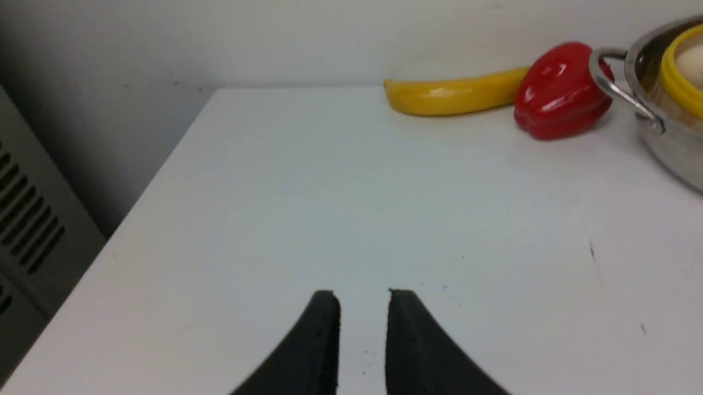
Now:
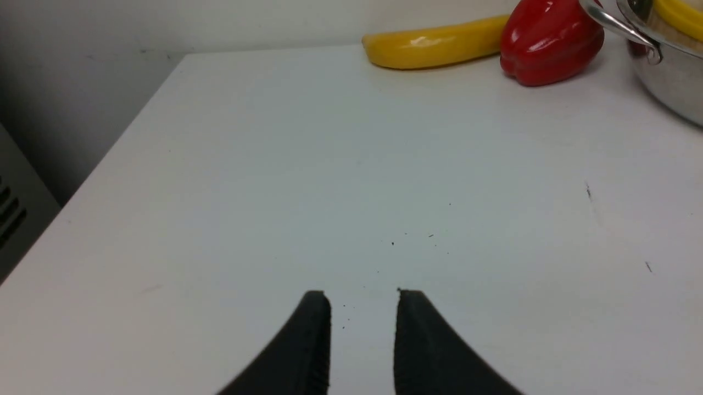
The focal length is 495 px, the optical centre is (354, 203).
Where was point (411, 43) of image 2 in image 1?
[430, 92]
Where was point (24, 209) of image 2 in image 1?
[62, 226]
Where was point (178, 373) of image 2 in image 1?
out of view
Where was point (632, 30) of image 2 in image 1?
[638, 104]
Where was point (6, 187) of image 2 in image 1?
[48, 207]
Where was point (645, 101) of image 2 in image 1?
[649, 161]
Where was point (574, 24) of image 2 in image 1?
[585, 88]
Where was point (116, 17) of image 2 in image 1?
[154, 52]
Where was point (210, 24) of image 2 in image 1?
[242, 62]
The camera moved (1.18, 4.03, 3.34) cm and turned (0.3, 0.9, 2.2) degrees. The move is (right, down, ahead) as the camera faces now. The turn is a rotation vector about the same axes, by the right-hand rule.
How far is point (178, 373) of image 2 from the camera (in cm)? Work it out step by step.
In image 1: out of view, so can't triangulate
Estimated depth ≈ 26.0 cm
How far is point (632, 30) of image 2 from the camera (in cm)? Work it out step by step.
In image 1: (638, 104)
Lens distortion: small
With the camera's turn undone = (638, 104) rotated by (-0.3, -0.9, -2.2) degrees = (624, 97)
Parallax in y = 97 - 30 = 67 px
Pixels from centre = 97 - 203 = -106 px
Depth = (focal length * move down - pixels from centre * move ahead) / parallax = (495 * 4.03 - (-106) * 3.34) / 67 = (1994.85 - (-354.04)) / 67 = 2348.89 / 67 = 35.1 cm
